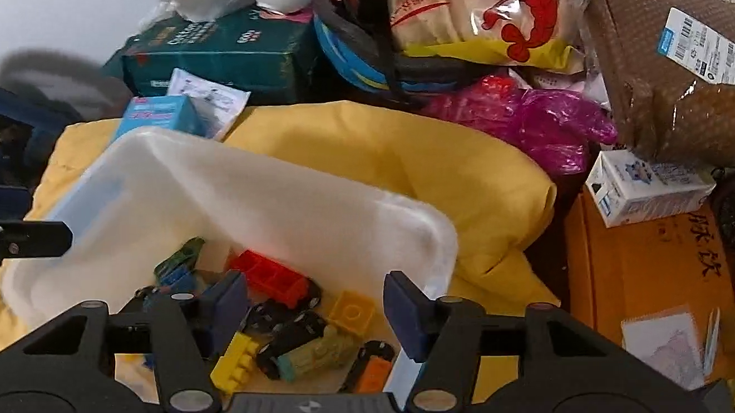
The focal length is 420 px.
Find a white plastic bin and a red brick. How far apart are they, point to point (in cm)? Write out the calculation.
White plastic bin: at (298, 193), depth ≈ 27.7 cm
Red brick: at (274, 272), depth ≈ 34.5 cm
Difference in the image plane ≈ 7.3 cm
Depth difference = 34.5 − 27.7 = 6.8 cm
Straight-line distance = √(difference in the image plane² + depth difference²) = √(7.3² + 6.8²) = 10.0 cm
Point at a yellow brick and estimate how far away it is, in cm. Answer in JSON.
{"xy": [350, 309], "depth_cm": 32.1}
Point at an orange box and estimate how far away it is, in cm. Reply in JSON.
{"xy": [655, 282], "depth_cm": 22.0}
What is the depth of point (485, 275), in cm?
29.8
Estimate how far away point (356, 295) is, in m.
0.33
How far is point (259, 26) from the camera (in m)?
0.50
